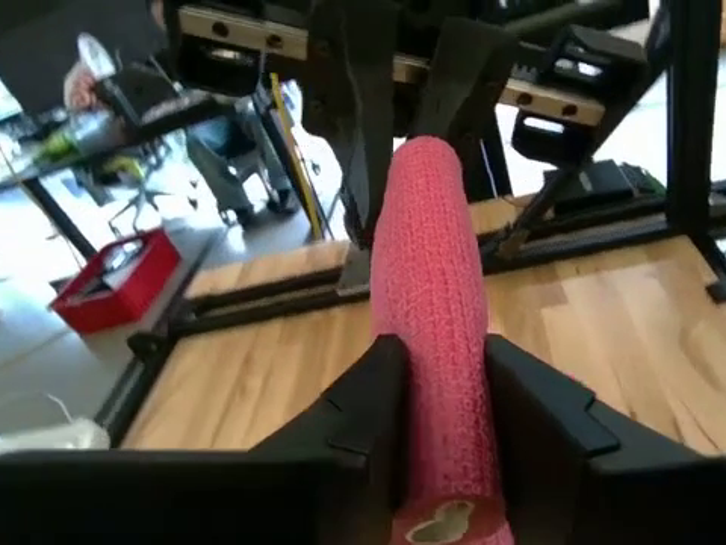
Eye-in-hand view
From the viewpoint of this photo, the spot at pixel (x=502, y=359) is 9.1 centimetres away.
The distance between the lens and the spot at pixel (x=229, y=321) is 75.5 centimetres.
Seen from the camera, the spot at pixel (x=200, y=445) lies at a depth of 58.5 centimetres.
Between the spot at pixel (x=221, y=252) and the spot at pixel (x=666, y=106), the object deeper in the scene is the spot at pixel (x=221, y=252).
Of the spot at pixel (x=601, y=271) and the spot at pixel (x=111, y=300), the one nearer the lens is the spot at pixel (x=601, y=271).
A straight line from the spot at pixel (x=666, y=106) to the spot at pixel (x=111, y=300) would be 252.6 centimetres long.
